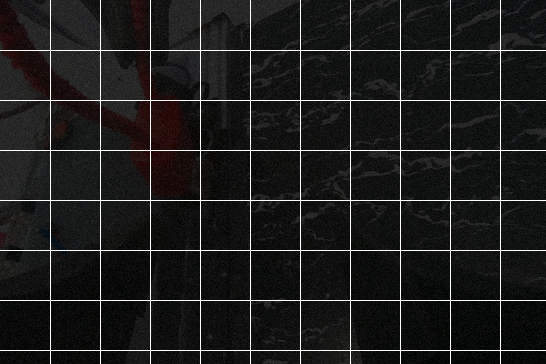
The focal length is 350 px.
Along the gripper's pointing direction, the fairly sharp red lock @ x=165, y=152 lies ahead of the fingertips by 1.1 centimeters.
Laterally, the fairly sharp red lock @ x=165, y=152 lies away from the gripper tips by 3.2 centimeters left.
